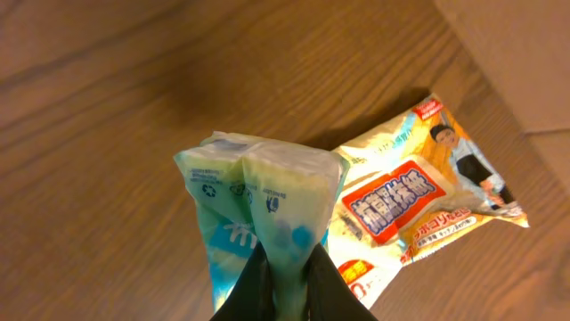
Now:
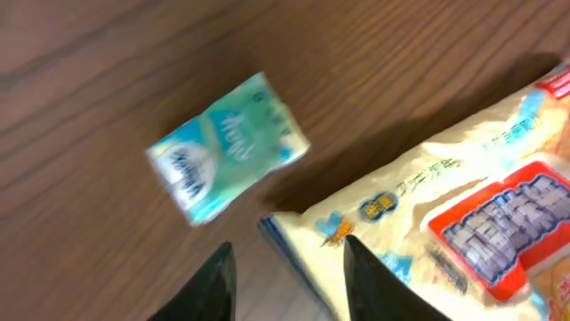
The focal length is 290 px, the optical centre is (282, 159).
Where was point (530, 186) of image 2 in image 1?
[405, 177]
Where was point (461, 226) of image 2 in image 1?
[362, 202]
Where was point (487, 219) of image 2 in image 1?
[378, 198]
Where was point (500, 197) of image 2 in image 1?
[388, 184]
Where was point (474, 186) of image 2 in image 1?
[372, 176]
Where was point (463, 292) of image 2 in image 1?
[359, 240]
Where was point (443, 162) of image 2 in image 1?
[353, 160]
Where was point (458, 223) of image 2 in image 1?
[360, 200]
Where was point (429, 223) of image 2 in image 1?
[342, 199]
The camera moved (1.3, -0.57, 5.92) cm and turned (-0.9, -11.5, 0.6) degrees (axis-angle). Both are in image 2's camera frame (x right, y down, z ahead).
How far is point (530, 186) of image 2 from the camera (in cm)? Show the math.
Match in image 1: (405, 177)
Lens distortion: small
With the camera's turn undone = (405, 177) rotated by (0.9, 11.5, -0.6) degrees = (481, 172)
Parallax in x = 481 − 530 = -49 px
Pixels from centre = 481 − 282 = 199 px
Depth = (focal length × move right − pixels from centre × move ahead) ÷ parallax = (290 × 1.3 − 199 × 5.92) ÷ (-49) = (377 − 1178.08) ÷ (-49) = -801.08 ÷ (-49) = 16.3 cm
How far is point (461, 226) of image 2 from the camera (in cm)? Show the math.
Match in image 1: (362, 202)
Lens distortion: small
With the camera's turn undone = (362, 202) rotated by (0.9, 11.5, -0.6) degrees = (429, 199)
Parallax in x = 429 − 461 = -32 px
Pixels from centre = 429 − 282 = 147 px
Depth = (focal length × move right − pixels from centre × move ahead) ÷ parallax = (290 × 1.3 − 147 × 5.92) ÷ (-32) = (377 − 870.24) ÷ (-32) = -493.24 ÷ (-32) = 15.4 cm
